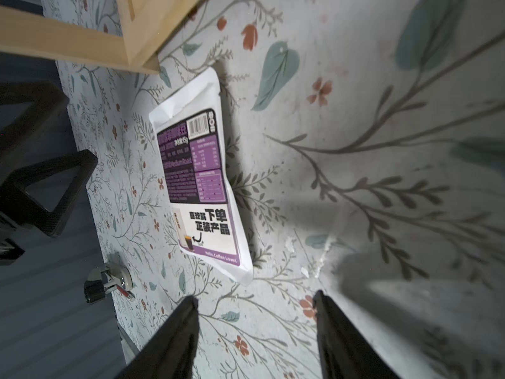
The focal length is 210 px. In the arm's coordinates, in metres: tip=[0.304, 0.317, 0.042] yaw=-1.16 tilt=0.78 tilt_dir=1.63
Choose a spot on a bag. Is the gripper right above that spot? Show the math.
Bag: pixel (185, 119)
Where the gripper would land: (298, 274)
Offset right in the image ≈ -0.083 m
Offset up in the image ≈ 0.079 m
Image right, in the arm's axes = (cos(yaw), sin(yaw)) = (cos(-1.16), sin(-1.16)) = (0.399, -0.917)
Image up, in the arm's axes = (-sin(yaw), cos(yaw)) = (0.917, 0.399)
Move = offset right * image right + offset up * image up = -0.083 * (0.399, -0.917) + 0.079 * (0.917, 0.399) = (0.039, 0.108) m
Target = tip + move = (0.304, 0.317) + (0.039, 0.108) = (0.343, 0.425) m
Length of the move = sqrt(0.039^2 + 0.108^2) = 0.115 m
Lined up (within 0.02 m)? 0.115 >= 0.02, so no
